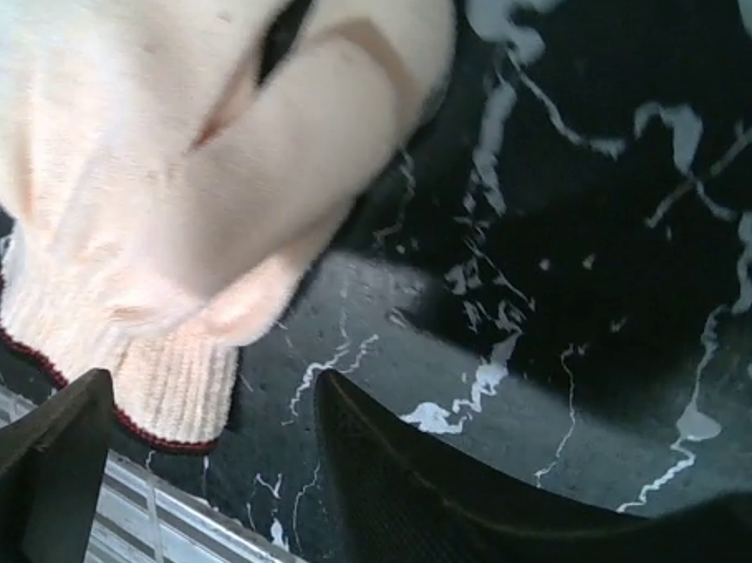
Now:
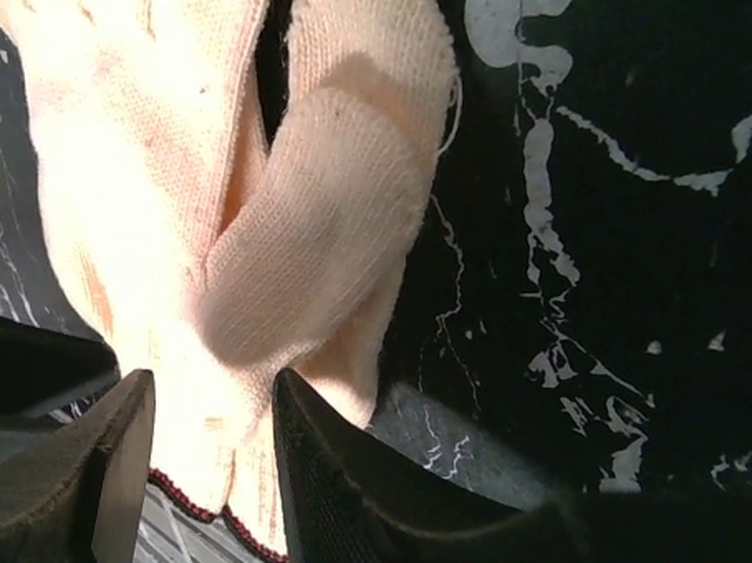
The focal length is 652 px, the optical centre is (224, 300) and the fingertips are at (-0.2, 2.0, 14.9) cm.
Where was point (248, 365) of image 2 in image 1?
[192, 275]
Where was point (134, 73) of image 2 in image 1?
out of view
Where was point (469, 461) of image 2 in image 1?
[372, 356]
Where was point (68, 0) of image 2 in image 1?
out of view
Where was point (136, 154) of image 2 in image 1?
[131, 56]
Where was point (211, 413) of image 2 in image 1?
[125, 305]
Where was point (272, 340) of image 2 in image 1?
[223, 255]
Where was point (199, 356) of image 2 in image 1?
[136, 257]
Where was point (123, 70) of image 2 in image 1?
out of view
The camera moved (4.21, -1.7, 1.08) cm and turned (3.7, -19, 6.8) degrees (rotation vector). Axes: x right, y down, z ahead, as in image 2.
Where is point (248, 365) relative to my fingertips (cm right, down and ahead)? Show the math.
In image 1: (192, 275)
Lens distortion: small
Without the rotation = (192, 275) rotated by (-3.7, 19, -6.8) degrees = (412, 308)
Parallax in x = 412 - 248 = 164 px
Pixels from centre = 412 - 224 = 188 px
Depth = (focal length · move right - pixels from centre · move ahead) / parallax = (652 · 4.21 - 188 · 1.08) / 164 = (2744.92 - 203.04) / 164 = 2541.88 / 164 = 15.5 cm
Right of the camera = (x - centre x) · depth / focal length = (248 - 224) · 15.5 / 652 = 0.6 cm
Down from the camera = (y - centre y) · depth / focal length = (365 - 300) · 15.5 / 652 = 1.5 cm
Offset = (right, down, depth) - fingertips = (0.6, 1.5, 15.5) - (-0.2, 2.0, 14.9) = (0.8, -0.5, 0.6) cm
If I closed now, would that point be between the fingertips? maybe
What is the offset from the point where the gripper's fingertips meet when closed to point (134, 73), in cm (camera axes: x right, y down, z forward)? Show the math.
In image 1: out of view, so can't triangulate
Depth ≈ 13.9 cm
Right of the camera = (x - centre x) · depth / focal length = (134 - 224) · 13.9 / 652 = -1.9 cm
Down from the camera = (y - centre y) · depth / focal length = (73 - 300) · 13.9 / 652 = -4.8 cm
Offset = (right, down, depth) - fingertips = (-1.9, -4.8, 13.9) - (-0.2, 2.0, 14.9) = (-1.7, -6.8, -1.0) cm
If I closed now, would that point be between the fingertips? no
